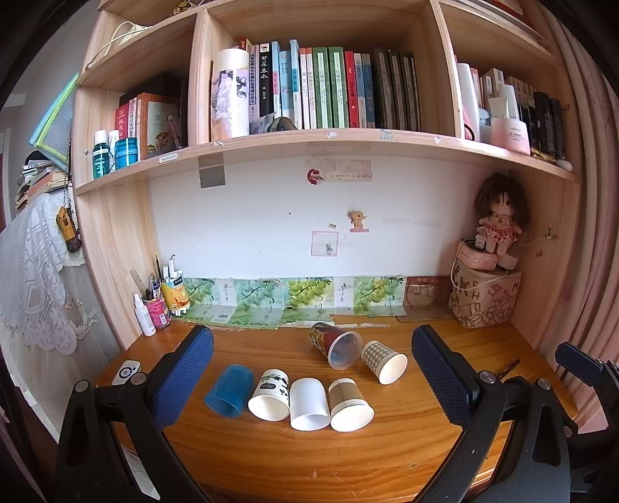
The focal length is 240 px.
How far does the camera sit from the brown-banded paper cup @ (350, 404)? I'd estimate 12.4 in.
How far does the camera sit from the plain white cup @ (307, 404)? I'd estimate 13.2 in.
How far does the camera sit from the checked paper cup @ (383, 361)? I'd estimate 16.0 in.
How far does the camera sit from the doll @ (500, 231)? I'd estimate 18.3 in.
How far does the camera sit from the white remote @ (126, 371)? I'd estimate 15.7 in.
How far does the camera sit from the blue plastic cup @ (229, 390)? I'd estimate 14.1 in.
